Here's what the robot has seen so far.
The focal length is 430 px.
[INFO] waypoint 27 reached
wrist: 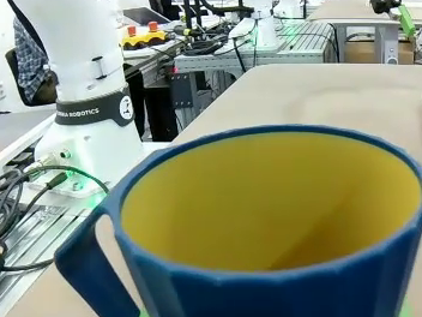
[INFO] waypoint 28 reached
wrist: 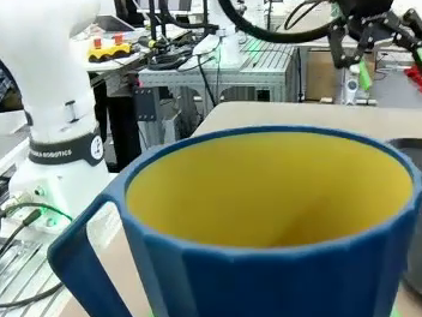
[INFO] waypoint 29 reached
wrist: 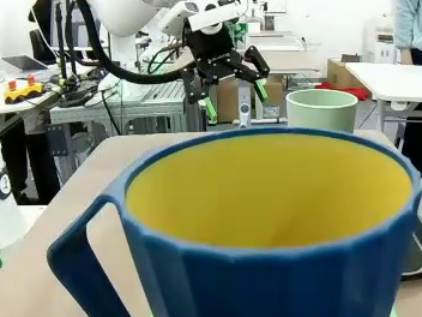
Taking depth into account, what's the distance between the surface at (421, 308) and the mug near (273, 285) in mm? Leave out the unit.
387
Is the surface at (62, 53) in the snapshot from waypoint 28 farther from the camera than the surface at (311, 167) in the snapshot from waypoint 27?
Yes.
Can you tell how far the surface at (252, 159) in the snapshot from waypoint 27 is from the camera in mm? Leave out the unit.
128
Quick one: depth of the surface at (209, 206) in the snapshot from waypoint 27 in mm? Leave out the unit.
128
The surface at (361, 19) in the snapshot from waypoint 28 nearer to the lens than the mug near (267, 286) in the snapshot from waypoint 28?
No.
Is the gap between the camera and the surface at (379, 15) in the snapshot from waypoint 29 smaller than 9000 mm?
Yes.
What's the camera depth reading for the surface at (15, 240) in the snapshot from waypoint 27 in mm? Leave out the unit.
594
